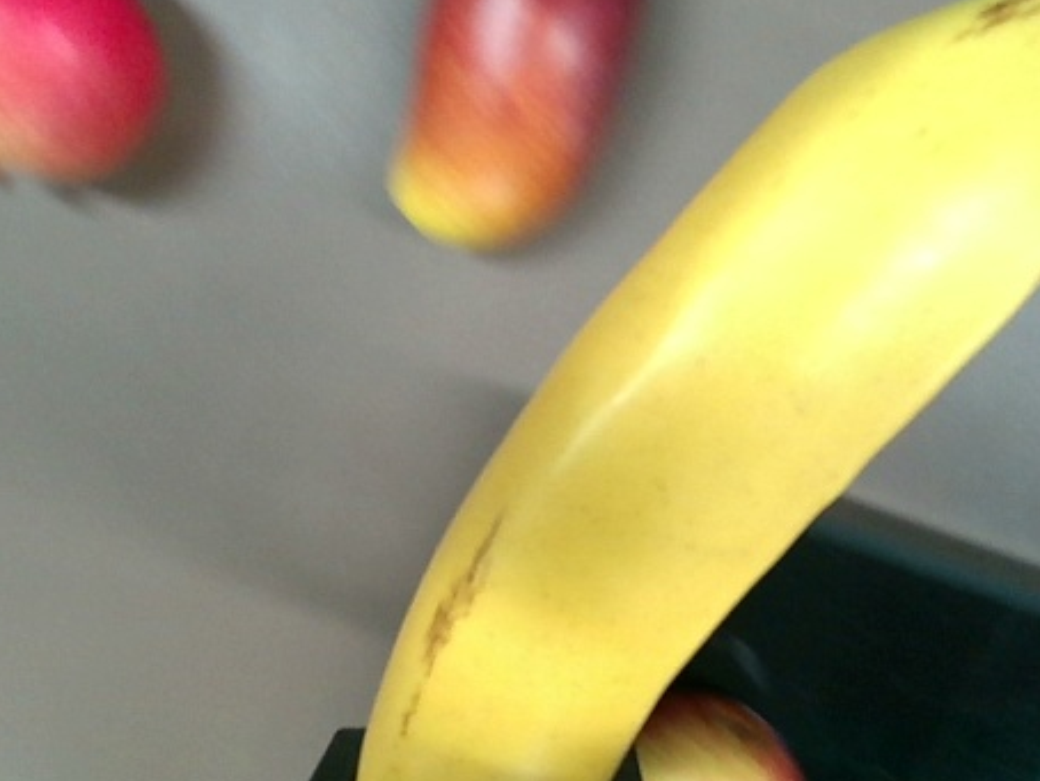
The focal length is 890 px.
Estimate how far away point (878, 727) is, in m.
0.363
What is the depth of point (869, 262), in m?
0.095
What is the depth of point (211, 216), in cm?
33.8
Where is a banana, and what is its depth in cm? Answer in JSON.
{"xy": [899, 207], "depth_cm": 9.4}
